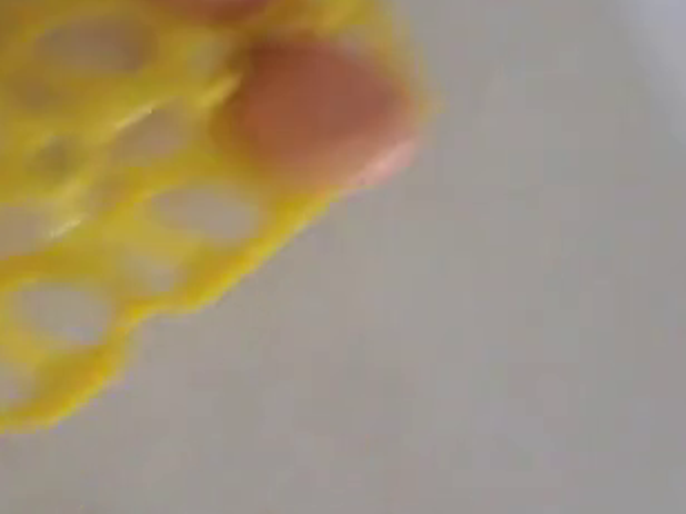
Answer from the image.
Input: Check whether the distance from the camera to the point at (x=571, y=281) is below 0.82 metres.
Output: yes
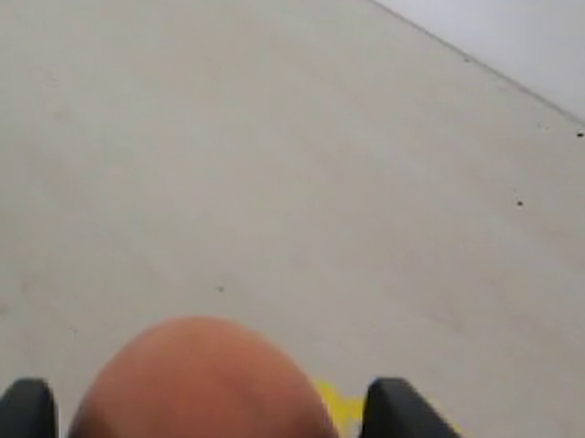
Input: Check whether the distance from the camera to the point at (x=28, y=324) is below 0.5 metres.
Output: yes
